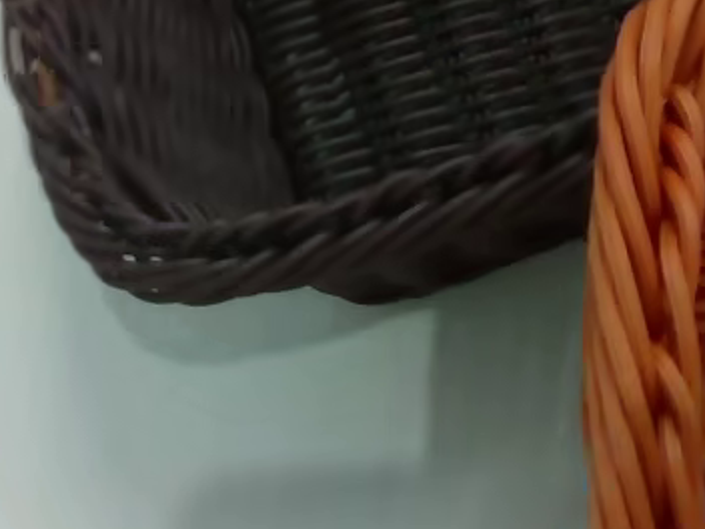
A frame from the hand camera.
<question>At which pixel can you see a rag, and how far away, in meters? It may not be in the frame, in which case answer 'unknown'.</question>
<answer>unknown</answer>
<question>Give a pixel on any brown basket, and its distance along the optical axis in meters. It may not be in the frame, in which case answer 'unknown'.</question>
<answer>(301,41), 0.392 m</answer>
